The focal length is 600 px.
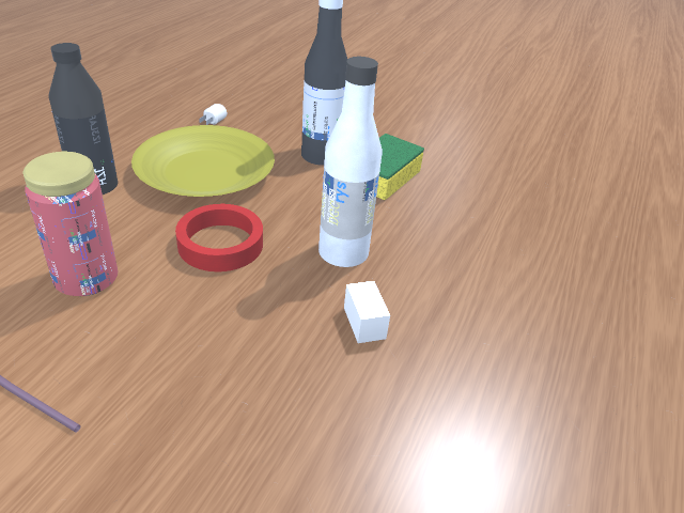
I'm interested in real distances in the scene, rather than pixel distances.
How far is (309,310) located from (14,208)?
0.395m

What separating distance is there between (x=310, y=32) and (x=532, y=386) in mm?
969

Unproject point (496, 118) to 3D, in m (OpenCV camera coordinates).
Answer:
(0.266, -0.238, 1.035)

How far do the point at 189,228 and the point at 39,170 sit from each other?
189 mm

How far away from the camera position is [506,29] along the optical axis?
1410 millimetres

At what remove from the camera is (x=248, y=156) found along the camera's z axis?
0.855m

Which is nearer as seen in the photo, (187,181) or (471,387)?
(471,387)

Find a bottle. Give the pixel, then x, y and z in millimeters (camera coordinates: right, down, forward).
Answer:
[81,113], at (-302, -165, 698)

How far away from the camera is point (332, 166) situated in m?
0.622

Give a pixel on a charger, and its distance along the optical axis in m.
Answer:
[214,114], 0.925 m

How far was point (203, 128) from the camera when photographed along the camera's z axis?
88.3cm

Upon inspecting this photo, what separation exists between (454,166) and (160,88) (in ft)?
1.697

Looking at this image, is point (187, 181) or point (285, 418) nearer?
point (285, 418)

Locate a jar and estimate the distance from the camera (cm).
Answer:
[71,222], 56.4 cm

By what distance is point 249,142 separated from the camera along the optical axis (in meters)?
0.869

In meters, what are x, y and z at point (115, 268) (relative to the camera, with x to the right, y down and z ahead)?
(-0.241, 0.013, 0.642)

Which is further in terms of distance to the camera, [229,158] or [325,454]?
[229,158]

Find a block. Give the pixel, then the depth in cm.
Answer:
(367,311), 59.4 cm

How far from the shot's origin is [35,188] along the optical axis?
542 millimetres

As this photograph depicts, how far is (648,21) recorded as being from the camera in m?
1.543

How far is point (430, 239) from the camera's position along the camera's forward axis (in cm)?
75.0
